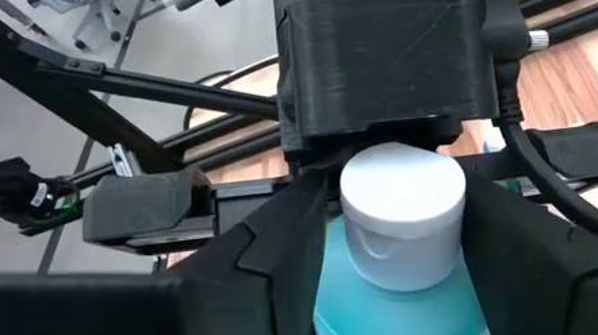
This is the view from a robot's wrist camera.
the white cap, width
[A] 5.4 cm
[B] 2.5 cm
B
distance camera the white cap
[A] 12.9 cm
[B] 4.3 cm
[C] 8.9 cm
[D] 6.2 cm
C
